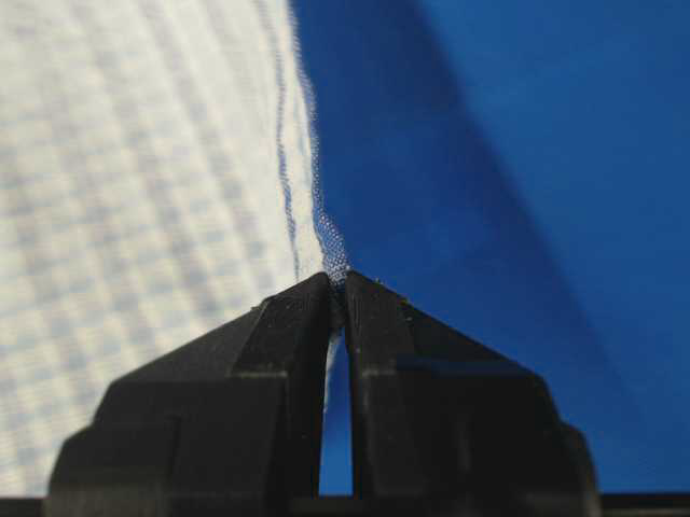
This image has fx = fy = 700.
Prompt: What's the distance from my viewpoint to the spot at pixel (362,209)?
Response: ~10.5 in

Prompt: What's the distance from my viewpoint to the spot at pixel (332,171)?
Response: ~10.8 in

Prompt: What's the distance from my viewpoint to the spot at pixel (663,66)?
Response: ~10.7 in

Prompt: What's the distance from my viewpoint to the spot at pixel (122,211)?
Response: ~10.2 in

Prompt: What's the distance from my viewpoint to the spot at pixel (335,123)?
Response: ~11.0 in

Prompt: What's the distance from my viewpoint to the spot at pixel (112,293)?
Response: ~10.0 in

